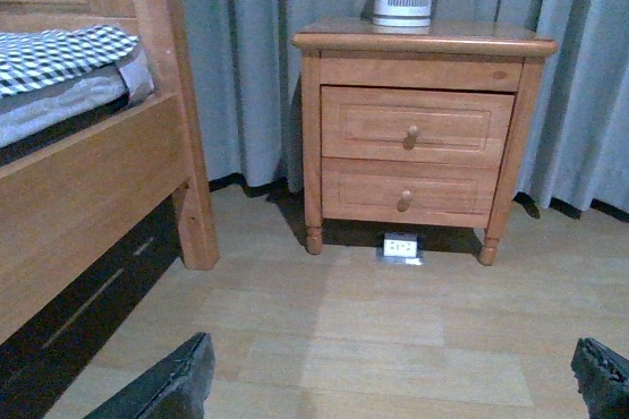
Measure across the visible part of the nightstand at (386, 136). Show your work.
Physical size ~ 43.8 cm
Edge pixels: (304, 132), (523, 145)
Size in the image = sqrt((523 - 304)**2 + (145 - 132)**2) = 219 px
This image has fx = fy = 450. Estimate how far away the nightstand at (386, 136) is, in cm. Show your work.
Depth = focal length * physical size / size in the image = 450 * 43.8 / 219 = 90.0 cm
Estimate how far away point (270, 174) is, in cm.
128.0
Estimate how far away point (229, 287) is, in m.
0.998
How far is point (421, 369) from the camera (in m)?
0.791
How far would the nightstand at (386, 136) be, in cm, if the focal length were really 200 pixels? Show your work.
Depth = focal length * physical size / size in the image = 200 * 43.8 / 219 = 40.0 cm
